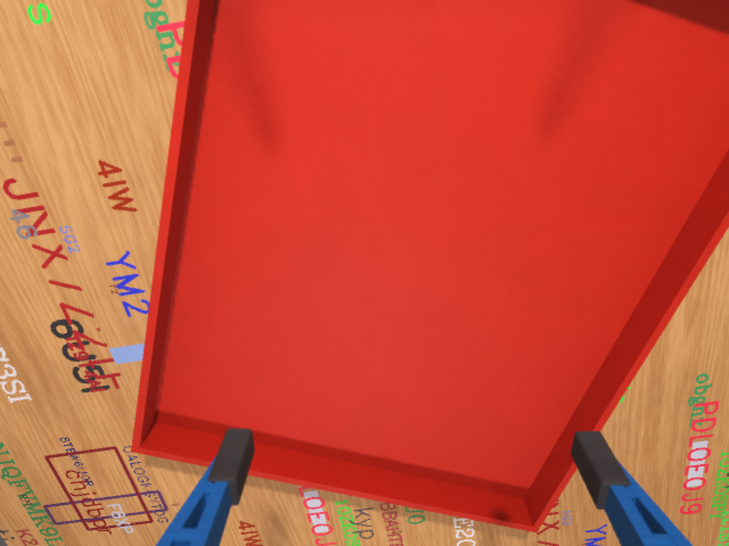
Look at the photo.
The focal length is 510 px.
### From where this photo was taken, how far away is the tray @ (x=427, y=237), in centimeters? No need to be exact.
22

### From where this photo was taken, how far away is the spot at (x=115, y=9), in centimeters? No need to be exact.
19

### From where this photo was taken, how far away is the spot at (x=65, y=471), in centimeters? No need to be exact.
28

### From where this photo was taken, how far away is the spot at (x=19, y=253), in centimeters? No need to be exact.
23

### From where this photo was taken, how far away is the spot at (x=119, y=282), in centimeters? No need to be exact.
23

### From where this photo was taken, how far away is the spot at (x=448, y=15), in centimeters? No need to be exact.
18

